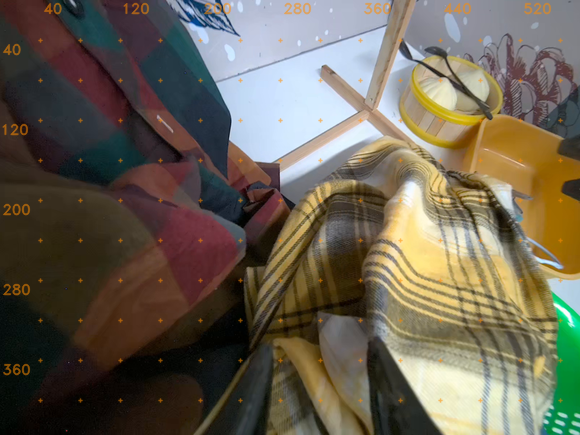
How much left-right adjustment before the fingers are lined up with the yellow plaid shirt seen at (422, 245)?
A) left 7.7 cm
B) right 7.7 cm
B
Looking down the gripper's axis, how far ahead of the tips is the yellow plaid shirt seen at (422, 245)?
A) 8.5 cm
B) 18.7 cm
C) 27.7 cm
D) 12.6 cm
A
